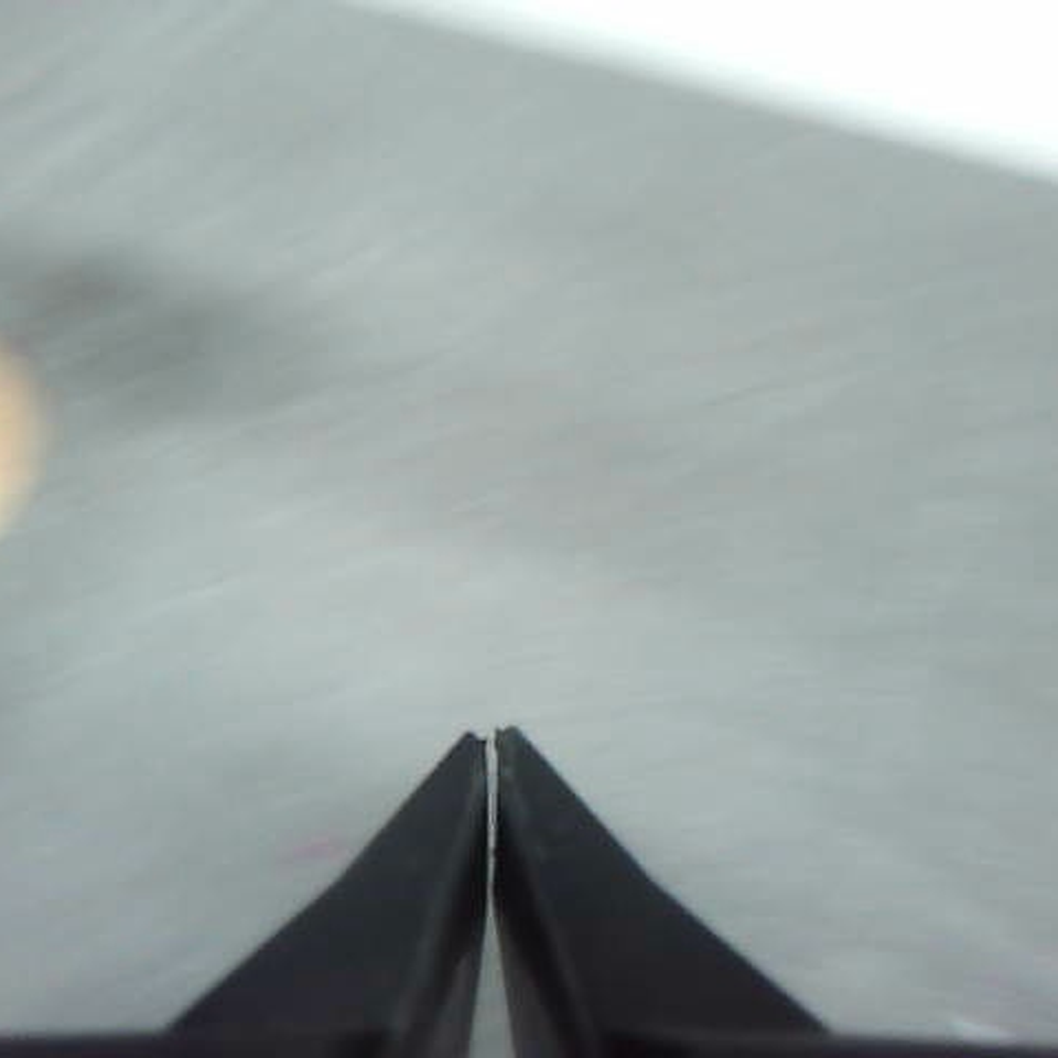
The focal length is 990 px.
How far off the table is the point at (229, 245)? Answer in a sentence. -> It's 0.0 centimetres up.
